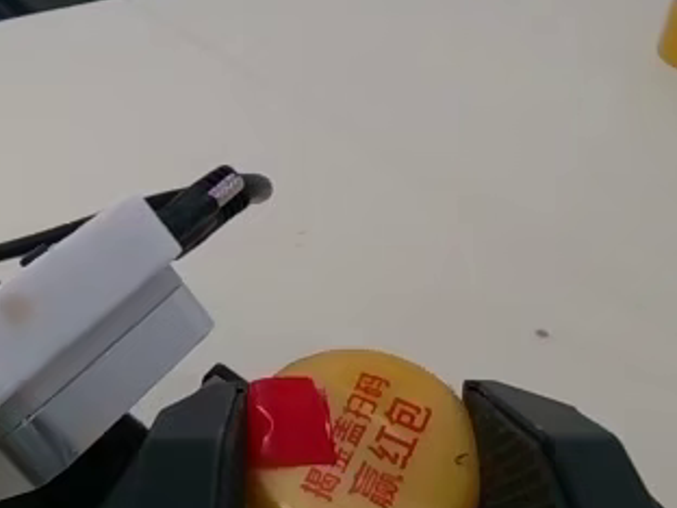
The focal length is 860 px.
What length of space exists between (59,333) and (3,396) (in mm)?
13

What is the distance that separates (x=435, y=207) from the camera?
0.436m

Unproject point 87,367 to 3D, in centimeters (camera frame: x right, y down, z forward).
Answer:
(-3.8, 1.7, 12.9)

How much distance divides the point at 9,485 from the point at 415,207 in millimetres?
322

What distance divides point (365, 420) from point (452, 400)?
1.0cm

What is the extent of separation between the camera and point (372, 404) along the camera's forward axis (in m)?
0.095

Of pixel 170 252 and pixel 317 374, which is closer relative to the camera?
pixel 317 374

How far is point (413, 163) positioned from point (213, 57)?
0.604ft

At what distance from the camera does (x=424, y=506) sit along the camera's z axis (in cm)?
9.4

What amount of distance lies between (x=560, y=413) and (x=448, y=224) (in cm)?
33.9

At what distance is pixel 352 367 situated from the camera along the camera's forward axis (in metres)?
0.098

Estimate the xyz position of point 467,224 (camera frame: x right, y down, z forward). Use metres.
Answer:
(0.061, -0.013, 0.423)

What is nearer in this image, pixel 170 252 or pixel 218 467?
pixel 218 467

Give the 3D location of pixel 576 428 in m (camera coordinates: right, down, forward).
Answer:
(0.022, 0.016, 0.082)

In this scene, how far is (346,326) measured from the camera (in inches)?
14.06

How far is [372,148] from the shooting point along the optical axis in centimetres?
48.6

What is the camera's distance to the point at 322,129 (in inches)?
19.74

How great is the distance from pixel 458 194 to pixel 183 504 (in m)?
0.389

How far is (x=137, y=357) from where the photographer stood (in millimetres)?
133

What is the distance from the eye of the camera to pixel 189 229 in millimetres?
158
